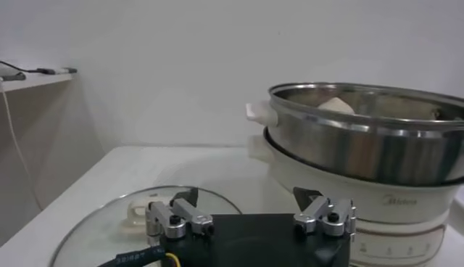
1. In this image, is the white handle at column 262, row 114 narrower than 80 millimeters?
Yep
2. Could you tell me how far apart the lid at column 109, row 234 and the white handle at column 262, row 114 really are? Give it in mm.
307
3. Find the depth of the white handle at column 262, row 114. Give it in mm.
350
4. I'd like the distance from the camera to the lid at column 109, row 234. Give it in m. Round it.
0.38
